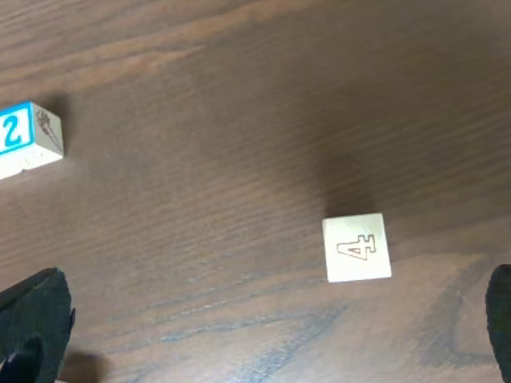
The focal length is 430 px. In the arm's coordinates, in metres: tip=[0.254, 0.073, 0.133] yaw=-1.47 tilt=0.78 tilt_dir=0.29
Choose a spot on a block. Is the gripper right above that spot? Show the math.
Block: at (353, 233)
Going straight down, the gripper lands at: (321, 296)
Error right in the image ≈ 0.019 m
Error up in the image ≈ 0.029 m
Image right, in the arm's axes = (cos(yaw), sin(yaw)) = (cos(-1.47), sin(-1.47)) = (0.101, -0.995)
Image up, in the arm's axes = (-sin(yaw), cos(yaw)) = (0.995, 0.101)
Move = error right · image right + error up · image up = 0.019 · (0.101, -0.995) + 0.029 · (0.995, 0.101) = (0.031, -0.016) m
New position = tip + move = (0.254, 0.073) + (0.031, -0.016) = (0.285, 0.057) m
Length of the move = √(0.031² + (-0.016)²) = 0.035 m
Lined up (within 0.02 m)? 0.035 ≥ 0.02, so no
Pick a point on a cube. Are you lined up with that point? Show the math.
Cube: at (7, 141)
Going straight down, the gripper lands at: (321, 296)
Error right in the image ≈ -0.182 m
Error up in the image ≈ 0.084 m
Image right, in the arm's axes = (cos(yaw), sin(yaw)) = (cos(-1.47), sin(-1.47)) = (0.101, -0.995)
Image up, in the arm's axes = (-sin(yaw), cos(yaw)) = (0.995, 0.101)
Move = error right · image right + error up · image up = -0.182 · (0.101, -0.995) + 0.084 · (0.995, 0.101) = (0.065, 0.190) m
New position = tip + move = (0.254, 0.073) + (0.065, 0.190) = (0.319, 0.263) m
Length of the move = √(0.065² + 0.190²) = 0.201 m
Lined up (within 0.02 m)? 0.201 ≥ 0.02, so no
